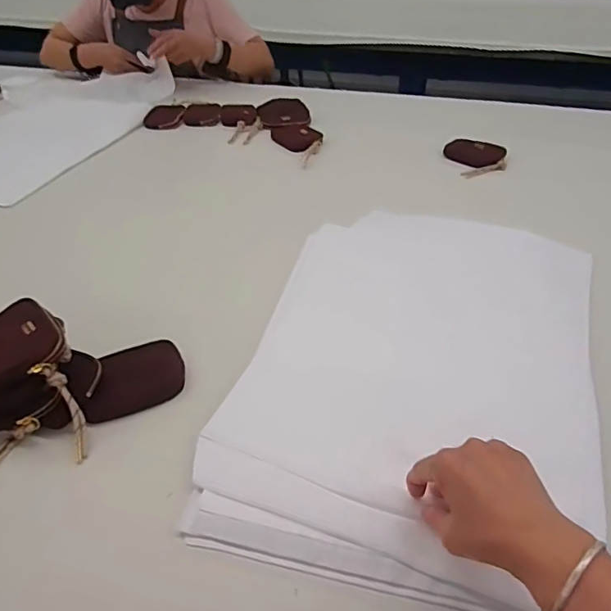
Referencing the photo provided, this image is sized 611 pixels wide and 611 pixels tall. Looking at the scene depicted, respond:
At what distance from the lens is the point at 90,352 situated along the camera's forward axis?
1.969 ft

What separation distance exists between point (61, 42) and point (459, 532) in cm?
164.5

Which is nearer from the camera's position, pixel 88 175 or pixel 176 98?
pixel 88 175

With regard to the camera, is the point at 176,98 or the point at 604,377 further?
the point at 176,98

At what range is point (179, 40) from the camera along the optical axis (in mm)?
1287

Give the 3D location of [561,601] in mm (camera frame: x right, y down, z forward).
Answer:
(148, 171, 292)

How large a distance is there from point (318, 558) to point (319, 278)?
1.236ft

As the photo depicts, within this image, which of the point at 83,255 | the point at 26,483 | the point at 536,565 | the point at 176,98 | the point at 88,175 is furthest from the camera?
the point at 176,98

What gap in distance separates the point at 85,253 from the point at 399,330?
0.54 meters

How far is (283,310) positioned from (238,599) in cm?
34.2

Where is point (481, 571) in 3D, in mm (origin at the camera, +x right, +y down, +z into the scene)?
(140, 211, 403)

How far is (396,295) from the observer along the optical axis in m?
0.67

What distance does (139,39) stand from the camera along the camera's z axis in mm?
1477

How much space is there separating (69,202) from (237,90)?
629mm

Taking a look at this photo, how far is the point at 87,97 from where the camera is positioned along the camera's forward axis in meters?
1.27

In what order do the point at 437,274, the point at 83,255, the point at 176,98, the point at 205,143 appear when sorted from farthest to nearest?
the point at 176,98 > the point at 205,143 > the point at 83,255 > the point at 437,274

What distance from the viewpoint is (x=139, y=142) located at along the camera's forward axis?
1123mm

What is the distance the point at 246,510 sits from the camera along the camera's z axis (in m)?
0.46

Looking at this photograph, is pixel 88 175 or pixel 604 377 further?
pixel 88 175

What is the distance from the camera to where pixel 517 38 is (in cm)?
243.9

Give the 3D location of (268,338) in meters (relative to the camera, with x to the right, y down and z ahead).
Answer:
(-0.045, 0.040, 0.627)

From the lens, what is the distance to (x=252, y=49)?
1.42m

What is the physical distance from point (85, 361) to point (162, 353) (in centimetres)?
8.3
